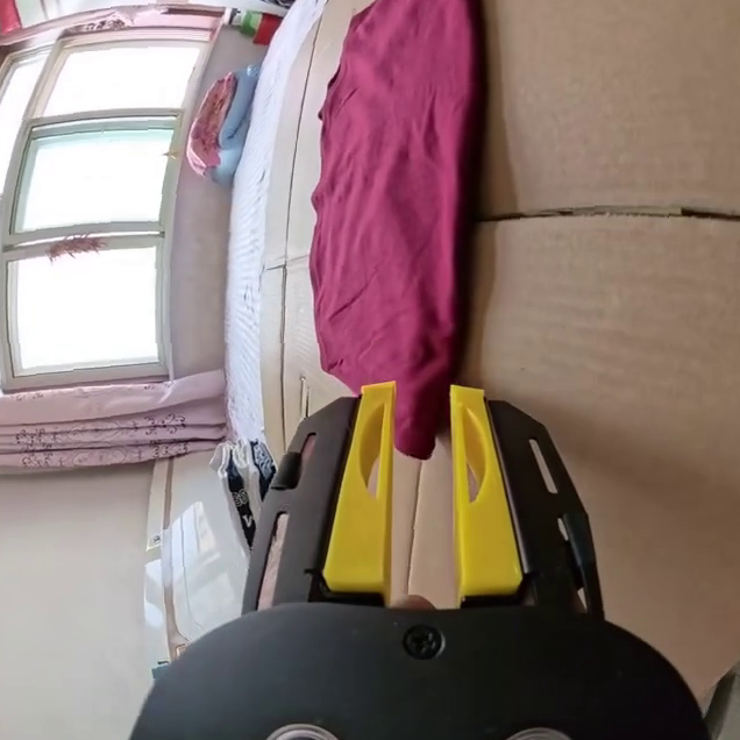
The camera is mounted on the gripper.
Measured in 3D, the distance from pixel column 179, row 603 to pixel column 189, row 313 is 10.3 feet.
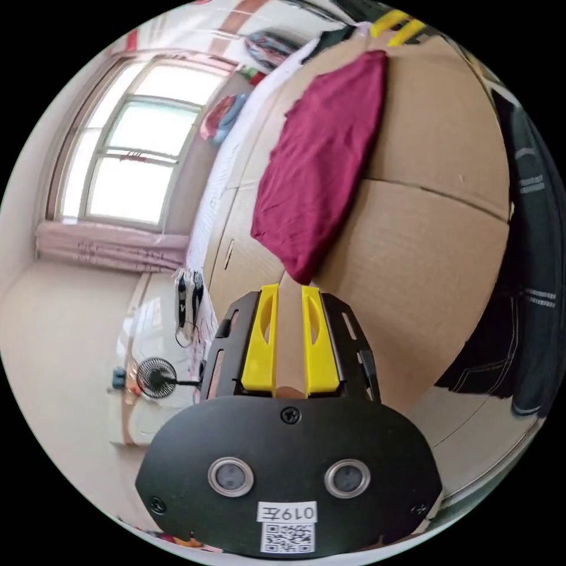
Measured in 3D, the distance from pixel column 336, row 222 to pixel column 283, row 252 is 0.5 feet.
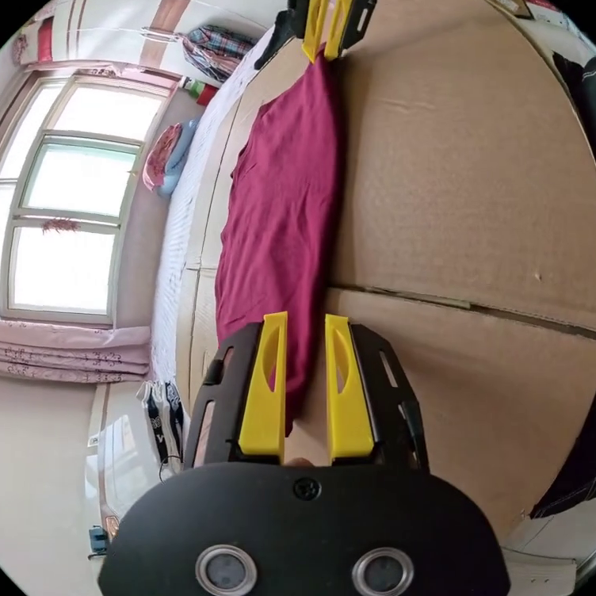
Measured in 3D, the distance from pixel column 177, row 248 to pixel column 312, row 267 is 6.6 feet.
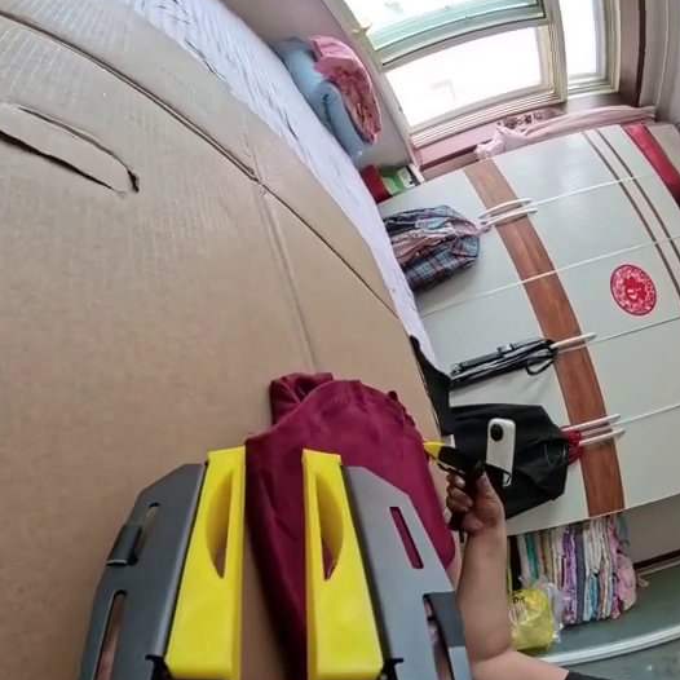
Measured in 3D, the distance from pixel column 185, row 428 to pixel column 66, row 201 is 0.9 feet.
